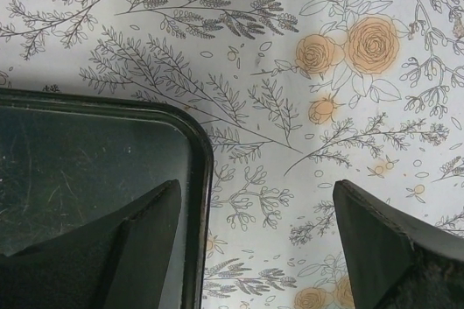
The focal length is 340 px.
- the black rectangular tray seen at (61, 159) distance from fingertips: 15.7 cm.
